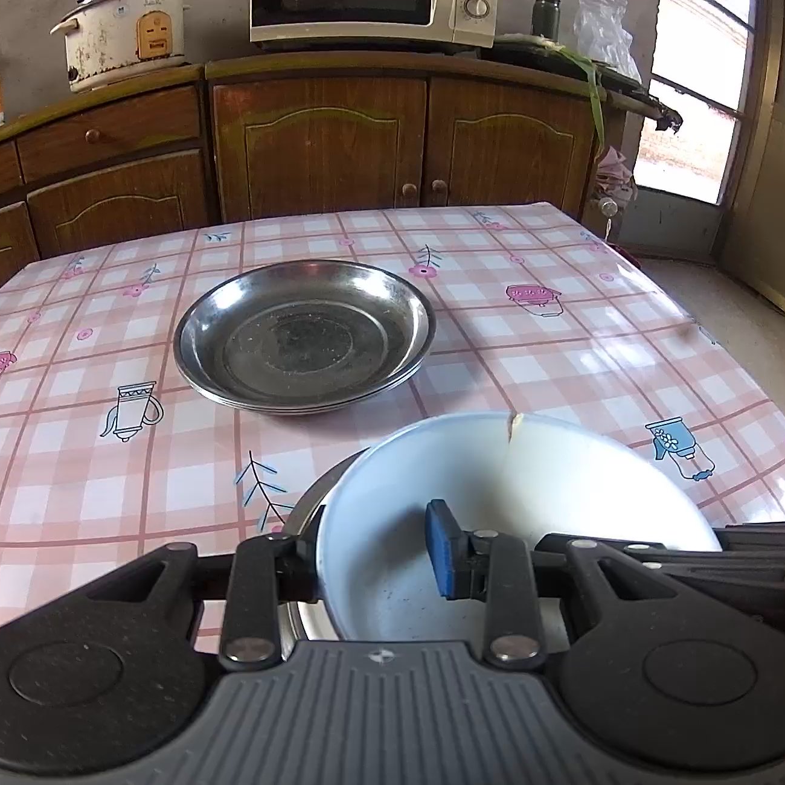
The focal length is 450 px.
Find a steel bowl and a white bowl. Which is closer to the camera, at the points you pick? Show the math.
Steel bowl: at (311, 336), depth ≈ 37.5 cm
White bowl: at (553, 475), depth ≈ 16.2 cm
Depths: 16.2 < 37.5
Closer to the camera: white bowl
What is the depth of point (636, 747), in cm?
3.5
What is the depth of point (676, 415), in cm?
32.7
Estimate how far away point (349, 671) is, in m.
0.053
